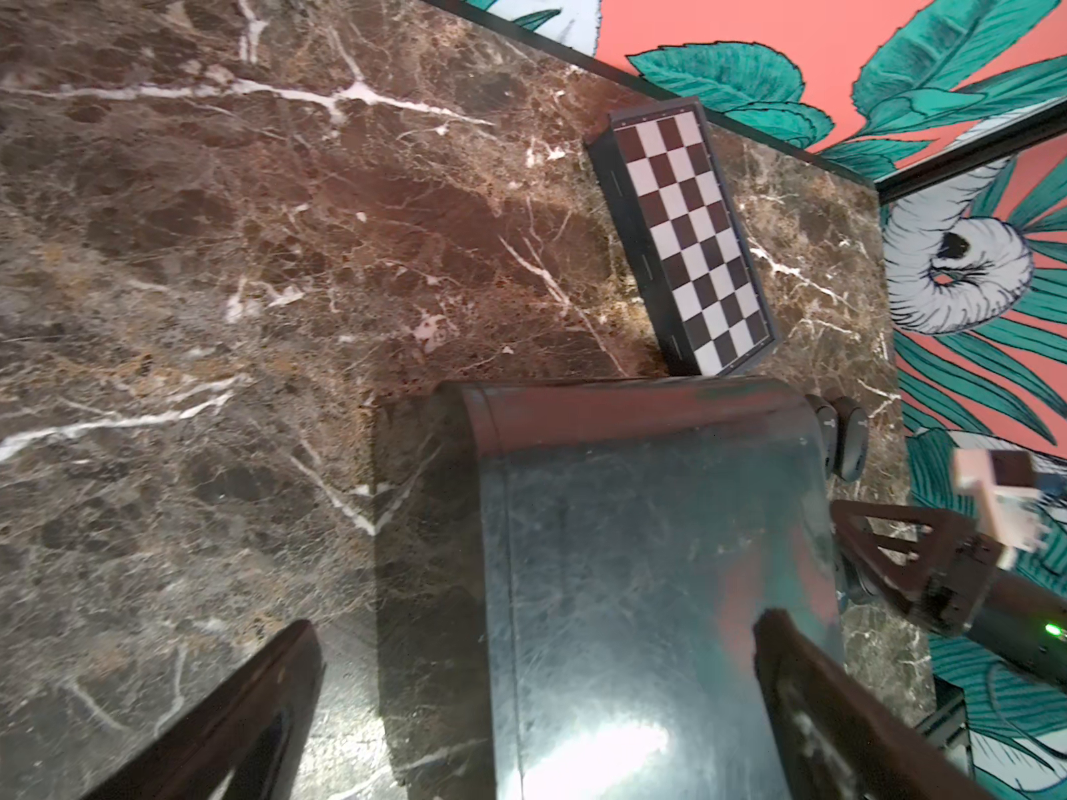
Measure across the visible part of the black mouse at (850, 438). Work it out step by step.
True span ≈ 9.4 cm
Edge pixels: (849, 397), (852, 480)
Span in pixels = √((852 - 849)² + (480 - 397)²) = 83 px
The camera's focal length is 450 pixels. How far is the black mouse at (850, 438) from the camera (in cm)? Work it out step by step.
Depth = focal length × true span / span in pixels = 450 × 9.4 / 83 = 51.0 cm
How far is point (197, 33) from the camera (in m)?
0.274
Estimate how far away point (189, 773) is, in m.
0.061
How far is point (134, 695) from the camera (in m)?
0.231
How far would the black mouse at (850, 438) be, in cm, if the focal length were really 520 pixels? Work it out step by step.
Depth = focal length × true span / span in pixels = 520 × 9.4 / 83 = 58.9 cm
